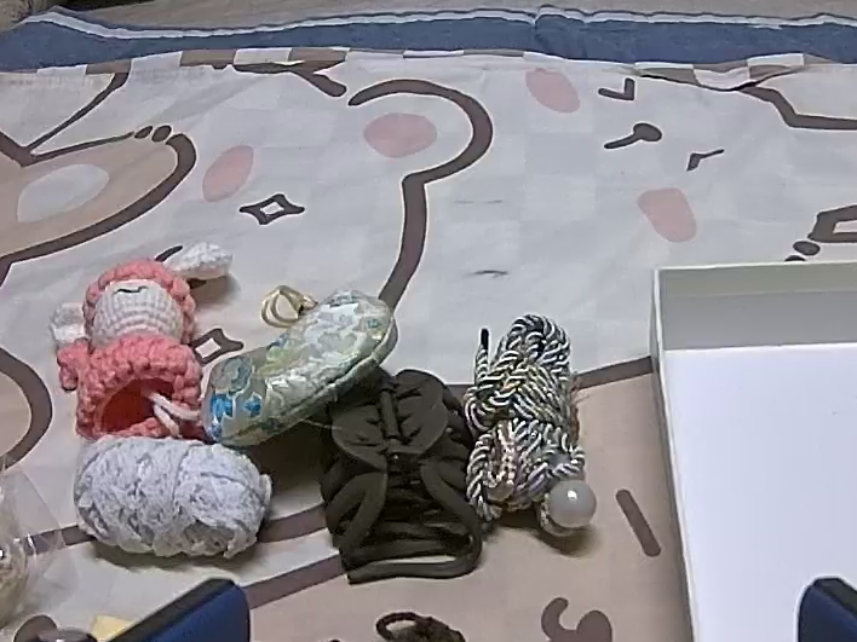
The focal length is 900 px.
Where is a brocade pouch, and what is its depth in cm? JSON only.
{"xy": [302, 368], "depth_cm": 32.8}
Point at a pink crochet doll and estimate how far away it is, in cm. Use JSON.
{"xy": [138, 350], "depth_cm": 34.8}
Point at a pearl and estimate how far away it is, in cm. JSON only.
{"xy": [569, 505], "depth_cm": 33.7}
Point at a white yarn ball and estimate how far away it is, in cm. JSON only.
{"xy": [168, 495], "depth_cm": 31.9}
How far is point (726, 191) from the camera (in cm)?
49.5
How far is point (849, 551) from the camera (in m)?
0.341
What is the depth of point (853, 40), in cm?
61.5
